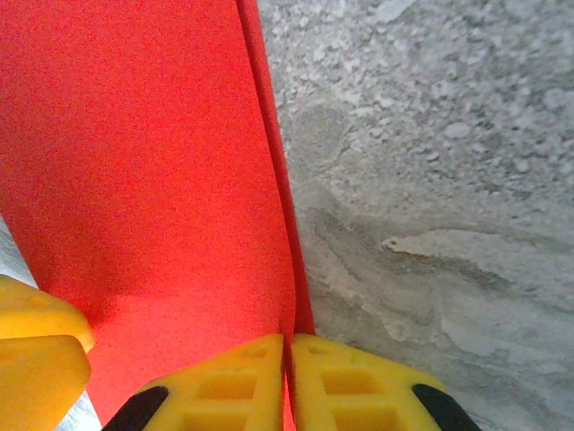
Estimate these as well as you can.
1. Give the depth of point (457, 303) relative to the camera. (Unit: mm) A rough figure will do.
Point (457, 303) lies at roughly 66 mm from the camera.
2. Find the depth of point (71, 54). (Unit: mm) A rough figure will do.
Point (71, 54) sits 83 mm from the camera.
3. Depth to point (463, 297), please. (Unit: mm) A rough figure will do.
In this image, the depth of point (463, 297) is roughly 65 mm.
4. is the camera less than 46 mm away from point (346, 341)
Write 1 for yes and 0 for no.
0
